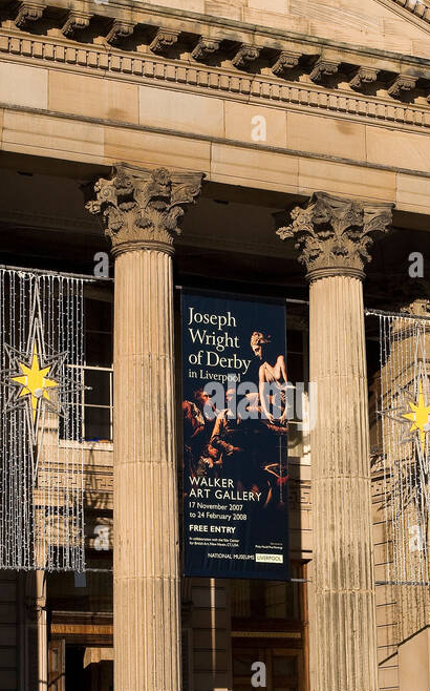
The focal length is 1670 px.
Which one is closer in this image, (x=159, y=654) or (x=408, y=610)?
(x=159, y=654)

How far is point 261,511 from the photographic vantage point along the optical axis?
23515mm

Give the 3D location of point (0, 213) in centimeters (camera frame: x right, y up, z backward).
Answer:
(-325, 199, -2563)

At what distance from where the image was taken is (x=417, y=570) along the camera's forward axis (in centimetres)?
2534

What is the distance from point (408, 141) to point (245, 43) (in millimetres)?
3261

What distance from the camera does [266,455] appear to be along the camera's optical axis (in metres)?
23.8

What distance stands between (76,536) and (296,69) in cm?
761

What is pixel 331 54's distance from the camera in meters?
24.7

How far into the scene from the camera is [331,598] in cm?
2357

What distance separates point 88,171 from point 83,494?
4.53m

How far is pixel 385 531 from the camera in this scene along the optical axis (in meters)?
28.2

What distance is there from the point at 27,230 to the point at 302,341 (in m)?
5.78

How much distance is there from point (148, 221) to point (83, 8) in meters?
2.97

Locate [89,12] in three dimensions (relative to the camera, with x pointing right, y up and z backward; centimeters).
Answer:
(-170, 451, -2312)

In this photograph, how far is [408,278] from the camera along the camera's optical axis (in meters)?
28.3

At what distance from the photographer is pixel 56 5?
22.9 metres

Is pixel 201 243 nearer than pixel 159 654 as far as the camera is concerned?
No

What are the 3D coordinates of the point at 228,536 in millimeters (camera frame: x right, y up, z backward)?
(181, -2651, -23210)

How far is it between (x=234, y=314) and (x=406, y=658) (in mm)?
6925

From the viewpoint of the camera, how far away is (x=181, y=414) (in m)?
23.4
